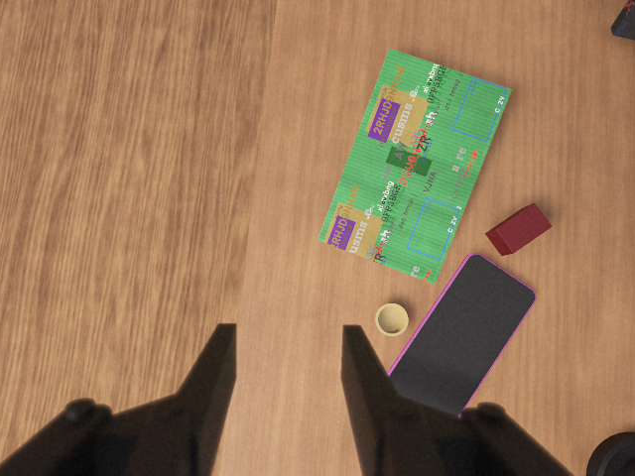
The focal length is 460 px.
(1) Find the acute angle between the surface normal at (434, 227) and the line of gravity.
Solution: ~10°.
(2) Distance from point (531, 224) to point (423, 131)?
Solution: ~135 mm.
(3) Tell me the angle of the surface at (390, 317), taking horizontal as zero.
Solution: ~0°.
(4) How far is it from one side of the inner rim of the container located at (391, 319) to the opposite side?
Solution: ~26 mm.
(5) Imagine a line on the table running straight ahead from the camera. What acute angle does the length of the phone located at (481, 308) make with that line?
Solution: ~39°.
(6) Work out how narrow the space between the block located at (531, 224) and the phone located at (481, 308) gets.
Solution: ~11 mm.
